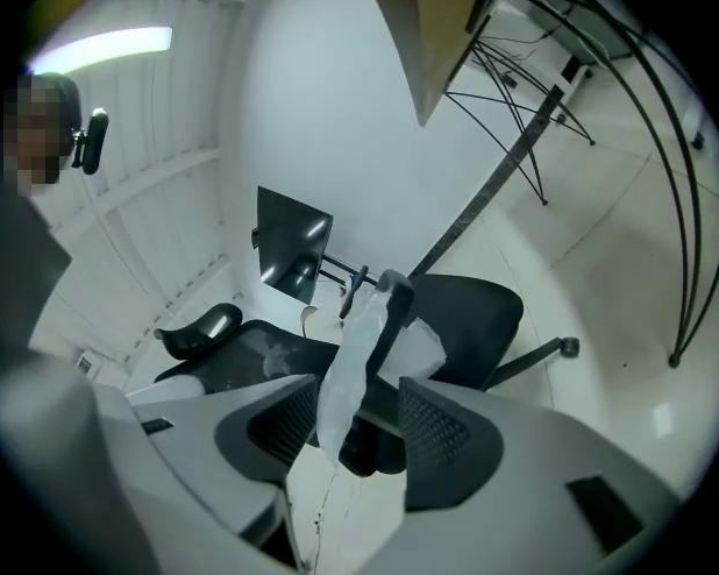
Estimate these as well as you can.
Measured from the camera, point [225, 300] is 300.9 centimeters away.
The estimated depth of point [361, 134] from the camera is 103.0 centimeters.
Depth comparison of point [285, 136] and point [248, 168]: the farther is point [248, 168].
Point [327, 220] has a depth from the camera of 123.2 centimeters.
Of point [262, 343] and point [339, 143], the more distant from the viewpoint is point [339, 143].
